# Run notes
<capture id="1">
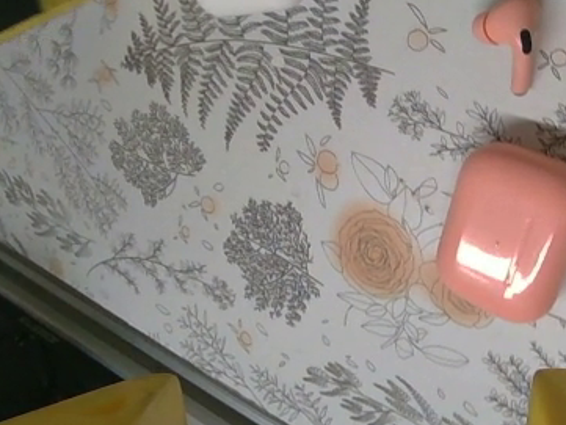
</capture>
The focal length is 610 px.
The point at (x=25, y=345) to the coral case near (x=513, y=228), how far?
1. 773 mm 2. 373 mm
2. 373 mm

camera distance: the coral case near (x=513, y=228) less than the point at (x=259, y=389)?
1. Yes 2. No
1. Yes

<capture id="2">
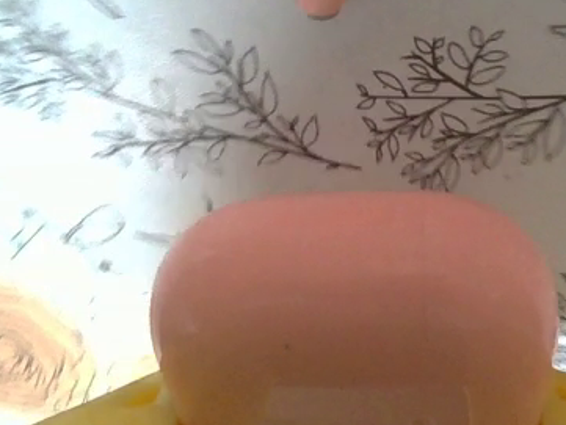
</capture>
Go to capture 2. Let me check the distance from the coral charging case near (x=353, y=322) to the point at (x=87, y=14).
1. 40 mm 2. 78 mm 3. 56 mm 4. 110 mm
3. 56 mm

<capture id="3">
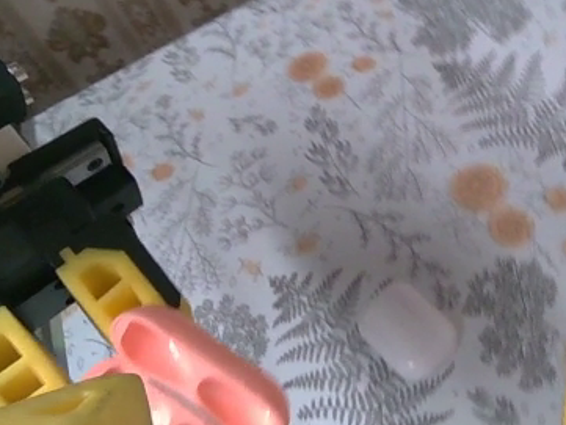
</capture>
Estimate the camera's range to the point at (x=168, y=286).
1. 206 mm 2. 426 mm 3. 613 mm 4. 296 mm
1. 206 mm

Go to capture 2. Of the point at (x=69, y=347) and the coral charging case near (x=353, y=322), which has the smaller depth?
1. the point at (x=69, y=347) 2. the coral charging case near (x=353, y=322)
2. the coral charging case near (x=353, y=322)

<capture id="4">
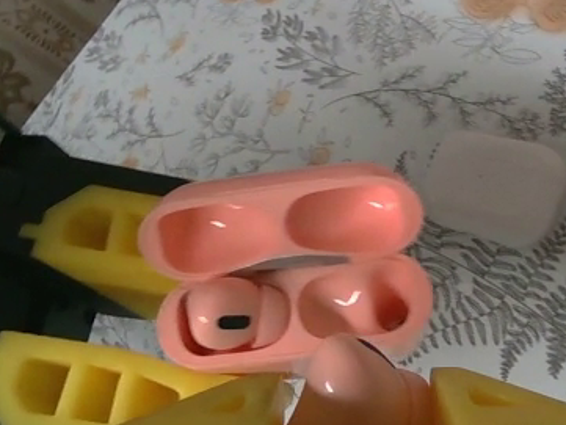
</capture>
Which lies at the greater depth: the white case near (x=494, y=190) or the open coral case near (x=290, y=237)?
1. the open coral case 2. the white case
2. the white case

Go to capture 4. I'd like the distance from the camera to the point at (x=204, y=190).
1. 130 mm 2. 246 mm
1. 130 mm

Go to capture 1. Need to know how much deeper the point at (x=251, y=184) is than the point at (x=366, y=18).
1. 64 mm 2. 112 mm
1. 64 mm

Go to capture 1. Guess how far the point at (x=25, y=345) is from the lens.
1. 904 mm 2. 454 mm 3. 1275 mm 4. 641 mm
2. 454 mm

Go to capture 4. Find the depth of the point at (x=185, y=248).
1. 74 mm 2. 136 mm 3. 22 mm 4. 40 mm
2. 136 mm

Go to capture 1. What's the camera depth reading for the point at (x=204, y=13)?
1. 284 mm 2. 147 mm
1. 284 mm

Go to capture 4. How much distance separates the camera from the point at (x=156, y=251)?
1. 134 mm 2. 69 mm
1. 134 mm

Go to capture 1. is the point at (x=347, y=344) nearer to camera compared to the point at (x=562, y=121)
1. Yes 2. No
2. No

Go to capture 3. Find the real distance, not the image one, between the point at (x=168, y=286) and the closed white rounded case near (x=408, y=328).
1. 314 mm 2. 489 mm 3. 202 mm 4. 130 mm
3. 202 mm

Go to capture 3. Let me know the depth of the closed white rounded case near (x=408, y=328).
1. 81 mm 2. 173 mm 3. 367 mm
3. 367 mm

